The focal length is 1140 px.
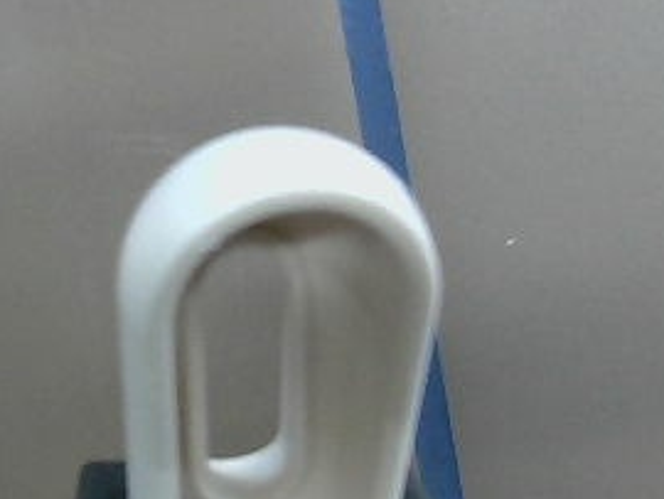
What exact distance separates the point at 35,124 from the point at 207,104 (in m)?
0.038

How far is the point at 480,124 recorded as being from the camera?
270 millimetres

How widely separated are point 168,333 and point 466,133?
0.517 ft

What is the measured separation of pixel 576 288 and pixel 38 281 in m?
0.126

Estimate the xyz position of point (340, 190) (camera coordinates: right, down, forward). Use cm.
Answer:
(0.1, -0.6, 12.6)

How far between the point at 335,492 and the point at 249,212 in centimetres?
4.3

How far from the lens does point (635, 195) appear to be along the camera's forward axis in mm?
283

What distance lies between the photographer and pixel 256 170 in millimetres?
124

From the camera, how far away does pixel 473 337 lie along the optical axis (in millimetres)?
271

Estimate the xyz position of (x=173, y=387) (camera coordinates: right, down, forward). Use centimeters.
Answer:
(-1.8, 1.6, 12.7)

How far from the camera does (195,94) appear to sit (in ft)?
0.819

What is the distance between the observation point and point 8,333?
9.34 inches

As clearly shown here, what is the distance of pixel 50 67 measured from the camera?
24.0 centimetres

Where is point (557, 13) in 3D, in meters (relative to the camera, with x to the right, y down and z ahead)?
(0.051, -0.055, 0.276)

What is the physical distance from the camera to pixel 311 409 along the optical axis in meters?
0.147

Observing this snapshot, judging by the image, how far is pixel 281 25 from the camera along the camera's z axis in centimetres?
25.5
